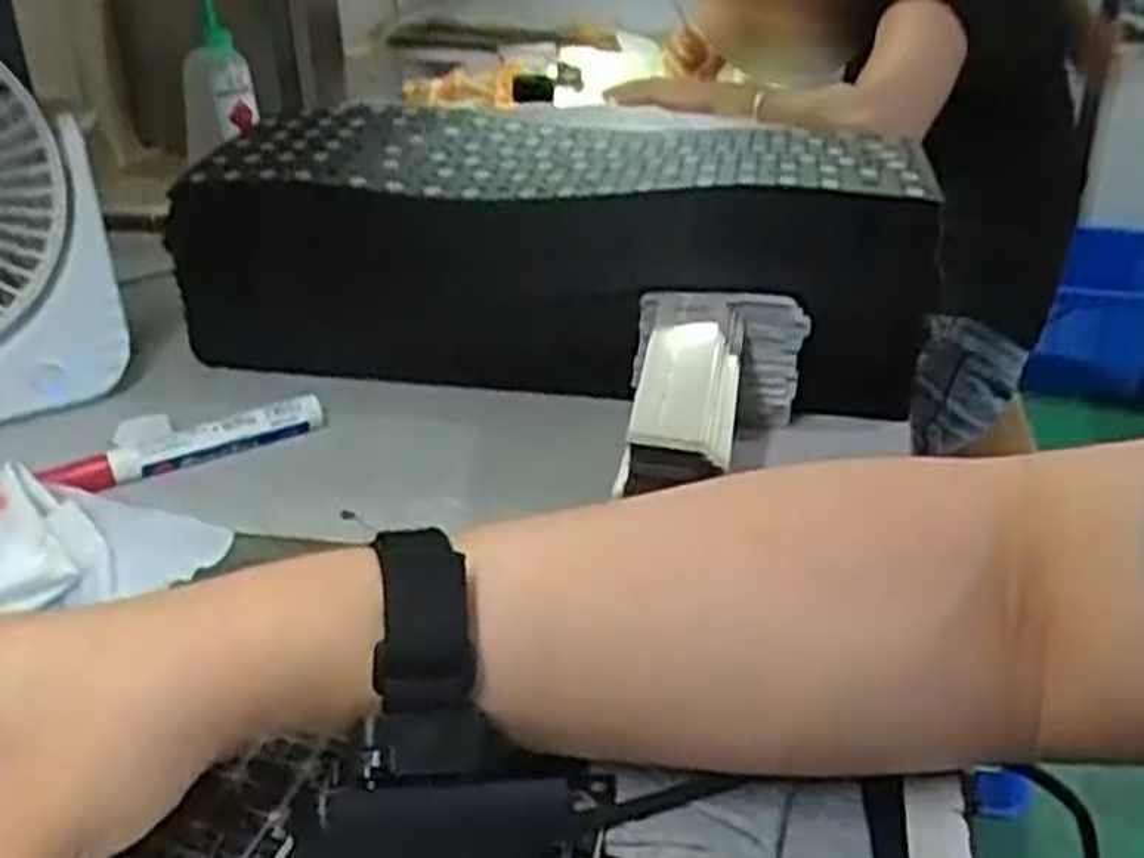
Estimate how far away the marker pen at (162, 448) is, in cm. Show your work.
Edge pixels: (49, 484), (322, 407)
True size across the line of sight ~ 13.2 cm
Size in the image = sqrt((322 - 49)**2 + (484 - 407)**2) = 284 px
Focal length ~ 1100 px
Distance = focal length * true size / size in the image = 1100 * 13.2 / 284 = 51.1 cm
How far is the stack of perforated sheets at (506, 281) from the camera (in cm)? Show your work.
Edge pixels: (166, 222), (933, 281)
True size across the line of sight ~ 39.7 cm
Size in the image = sqrt((933 - 166)**2 + (281 - 222)**2) = 769 px
Distance = focal length * true size / size in the image = 1100 * 39.7 / 769 = 56.8 cm
